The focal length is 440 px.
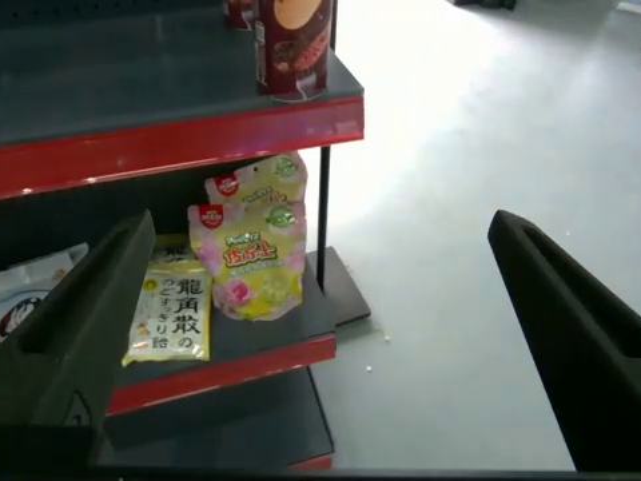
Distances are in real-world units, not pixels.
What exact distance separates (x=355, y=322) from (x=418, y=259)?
1.220 feet

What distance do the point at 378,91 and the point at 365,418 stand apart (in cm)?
170.5

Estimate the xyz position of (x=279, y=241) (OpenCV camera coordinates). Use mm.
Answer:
(-62, 2, 642)

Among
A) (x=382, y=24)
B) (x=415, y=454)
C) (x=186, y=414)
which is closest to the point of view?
(x=186, y=414)

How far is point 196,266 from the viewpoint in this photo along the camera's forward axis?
2.512ft

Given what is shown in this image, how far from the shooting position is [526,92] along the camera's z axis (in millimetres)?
2434

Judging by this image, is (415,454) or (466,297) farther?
(466,297)

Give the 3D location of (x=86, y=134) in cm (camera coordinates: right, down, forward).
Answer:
(-19.5, -8.8, 34.6)

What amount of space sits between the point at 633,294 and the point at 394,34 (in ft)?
6.584

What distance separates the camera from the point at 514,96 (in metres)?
2.396

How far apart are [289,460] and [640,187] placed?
76.10 inches

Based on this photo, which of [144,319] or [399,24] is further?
[399,24]

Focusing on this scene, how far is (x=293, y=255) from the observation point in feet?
2.184

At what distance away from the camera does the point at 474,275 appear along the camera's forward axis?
62.77 inches

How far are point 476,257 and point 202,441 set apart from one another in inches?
45.18

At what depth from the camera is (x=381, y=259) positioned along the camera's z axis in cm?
160.2

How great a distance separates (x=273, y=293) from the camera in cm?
69.9

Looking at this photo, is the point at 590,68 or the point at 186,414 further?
the point at 590,68

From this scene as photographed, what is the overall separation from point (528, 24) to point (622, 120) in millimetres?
1113

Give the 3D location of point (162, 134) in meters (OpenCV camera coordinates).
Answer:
(-0.136, -0.091, 0.363)

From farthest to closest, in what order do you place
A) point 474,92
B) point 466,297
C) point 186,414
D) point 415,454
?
point 474,92 > point 466,297 > point 415,454 > point 186,414

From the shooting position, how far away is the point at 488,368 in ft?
4.486

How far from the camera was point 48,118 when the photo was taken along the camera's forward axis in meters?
0.359
